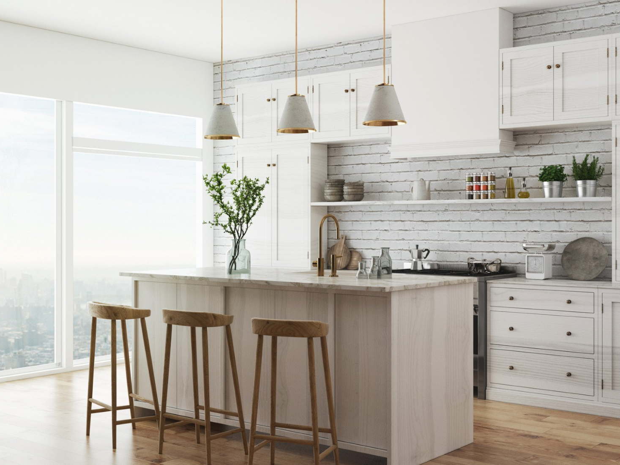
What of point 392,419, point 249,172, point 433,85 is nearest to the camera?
point 392,419

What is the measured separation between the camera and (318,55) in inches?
266

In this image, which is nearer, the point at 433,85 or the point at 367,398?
the point at 367,398

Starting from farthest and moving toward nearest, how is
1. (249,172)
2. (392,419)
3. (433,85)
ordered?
(249,172), (433,85), (392,419)

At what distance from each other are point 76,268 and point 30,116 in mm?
1354

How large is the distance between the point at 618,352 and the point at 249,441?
2.59 m

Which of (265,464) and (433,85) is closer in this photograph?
(265,464)

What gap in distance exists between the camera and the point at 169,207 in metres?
7.24

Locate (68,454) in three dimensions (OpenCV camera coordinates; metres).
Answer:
(-1.31, 1.20, 3.94)

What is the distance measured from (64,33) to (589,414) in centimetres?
511

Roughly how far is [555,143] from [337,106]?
185cm

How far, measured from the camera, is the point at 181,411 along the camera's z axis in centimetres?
448

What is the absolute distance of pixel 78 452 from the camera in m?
3.97

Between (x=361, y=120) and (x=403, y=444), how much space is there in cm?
324

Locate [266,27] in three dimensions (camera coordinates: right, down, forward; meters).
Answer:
(-0.37, -1.73, 6.14)

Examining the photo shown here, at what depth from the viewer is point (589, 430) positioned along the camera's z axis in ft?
14.5

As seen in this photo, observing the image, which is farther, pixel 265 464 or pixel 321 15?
pixel 321 15

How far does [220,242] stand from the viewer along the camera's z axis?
755cm

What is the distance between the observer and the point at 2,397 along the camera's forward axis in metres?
5.29

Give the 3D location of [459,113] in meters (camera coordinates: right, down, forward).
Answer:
(1.13, -0.90, 5.51)

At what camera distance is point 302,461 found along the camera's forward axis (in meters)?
3.83

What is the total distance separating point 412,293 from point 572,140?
2.42 m

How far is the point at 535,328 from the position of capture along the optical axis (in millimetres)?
5034
